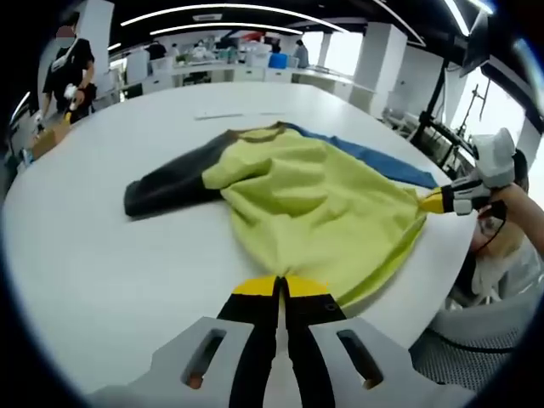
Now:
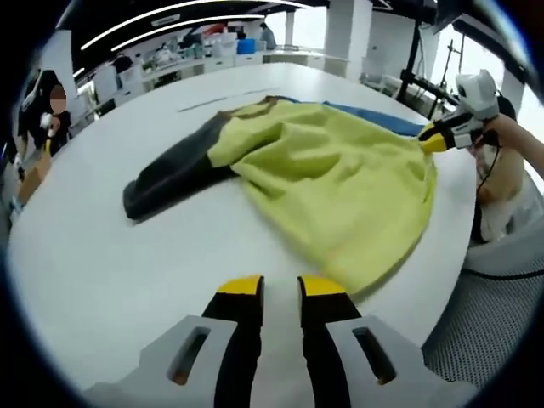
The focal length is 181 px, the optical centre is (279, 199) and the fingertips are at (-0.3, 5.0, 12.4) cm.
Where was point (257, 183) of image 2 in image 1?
[239, 211]
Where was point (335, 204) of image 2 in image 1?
[307, 245]
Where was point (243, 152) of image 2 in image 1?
[234, 180]
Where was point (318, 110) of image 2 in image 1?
[319, 146]
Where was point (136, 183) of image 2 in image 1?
[139, 184]
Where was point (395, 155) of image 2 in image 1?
[386, 205]
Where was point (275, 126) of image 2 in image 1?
[266, 161]
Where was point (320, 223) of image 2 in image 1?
[285, 262]
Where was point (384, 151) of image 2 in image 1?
[376, 200]
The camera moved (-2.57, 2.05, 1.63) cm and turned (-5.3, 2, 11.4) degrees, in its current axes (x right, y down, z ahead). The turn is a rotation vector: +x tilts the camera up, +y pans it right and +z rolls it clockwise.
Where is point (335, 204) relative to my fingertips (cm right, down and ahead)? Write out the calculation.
Same point in image 1: (307, 245)
Lens distortion: small
Corrected for the turn = (307, 245) rotated by (5.3, -2, -11.4) degrees = (307, 222)
Parallax in x = 307 - 335 = -28 px
Pixels from centre = 307 - 279 = 28 px
Depth = (focal length * move right - pixels from centre * move ahead) / parallax = (181 * (-2.57) - 28 * 1.63) / (-28) = (-465.17 - 45.64) / (-28) = -510.81 / (-28) = 18.2 cm
Right of the camera ≈ 5.8 cm
Down from the camera ≈ 0.5 cm
Offset = (right, down, depth) - fingertips = (5.8, 0.5, 18.2) - (-0.3, 5.0, 12.4) = (6.1, -4.5, 5.8) cm
Between the fingers? no
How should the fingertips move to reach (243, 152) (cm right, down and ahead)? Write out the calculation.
Same point in image 1: (234, 180)
Lens distortion: small
Corrected for the turn = (234, 180) rotated by (5.3, -2, -11.4) degrees = (222, 173)
Parallax in x = 222 - 243 = -21 px
Pixels from centre = 222 - 279 = -57 px
Depth = (focal length * move right - pixels from centre * move ahead) / parallax = (181 * (-2.57) - (-57) * 1.63) / (-21) = (-465.17 - (-92.91)) / (-21) = -372.26 / (-21) = 17.7 cm
Right of the camera ≈ -3.6 cm
Down from the camera ≈ -4.8 cm
Offset = (right, down, depth) - fingertips = (-3.6, -4.8, 17.7) - (-0.3, 5.0, 12.4) = (-3.3, -9.8, 5.3) cm
Between the fingers? no
